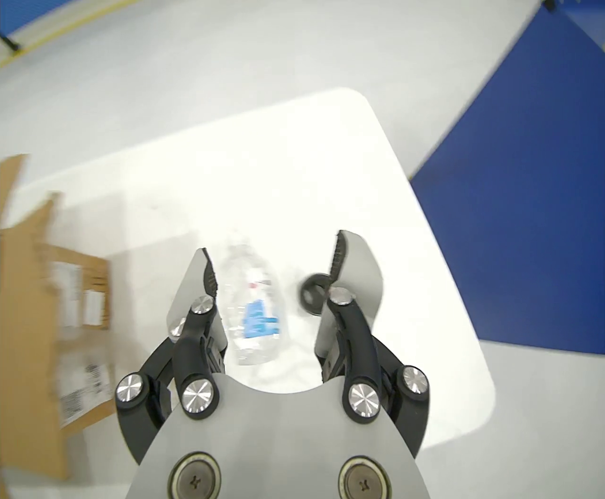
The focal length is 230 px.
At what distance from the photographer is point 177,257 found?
14.13 inches

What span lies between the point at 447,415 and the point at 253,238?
14.49 inches

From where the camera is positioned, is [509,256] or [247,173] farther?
[509,256]

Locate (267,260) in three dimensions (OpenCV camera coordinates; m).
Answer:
(-0.062, 0.021, 0.356)

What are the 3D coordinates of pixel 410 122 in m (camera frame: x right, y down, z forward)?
(0.567, -0.679, 1.223)

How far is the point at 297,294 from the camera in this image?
0.342 meters

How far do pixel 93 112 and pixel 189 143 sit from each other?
154.1cm

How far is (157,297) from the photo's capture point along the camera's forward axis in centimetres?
34.2

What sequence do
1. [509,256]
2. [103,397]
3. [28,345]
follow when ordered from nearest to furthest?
1. [28,345]
2. [103,397]
3. [509,256]

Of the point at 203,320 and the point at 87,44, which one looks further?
the point at 87,44

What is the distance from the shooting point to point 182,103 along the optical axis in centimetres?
126.1

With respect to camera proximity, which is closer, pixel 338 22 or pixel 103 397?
pixel 103 397

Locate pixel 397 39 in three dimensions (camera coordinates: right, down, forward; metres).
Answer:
(0.599, -1.329, 1.378)

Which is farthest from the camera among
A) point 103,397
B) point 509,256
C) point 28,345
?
point 509,256

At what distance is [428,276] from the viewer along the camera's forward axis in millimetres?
346

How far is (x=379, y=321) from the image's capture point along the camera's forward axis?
13.05 inches

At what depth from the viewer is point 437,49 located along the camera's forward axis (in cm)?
135.9

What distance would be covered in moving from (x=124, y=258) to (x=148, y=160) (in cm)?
19.1

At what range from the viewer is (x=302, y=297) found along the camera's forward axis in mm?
328

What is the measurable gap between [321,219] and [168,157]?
0.309 metres

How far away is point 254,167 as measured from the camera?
0.399 meters

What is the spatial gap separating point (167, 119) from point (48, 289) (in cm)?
145.4

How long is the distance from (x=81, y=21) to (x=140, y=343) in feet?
9.374
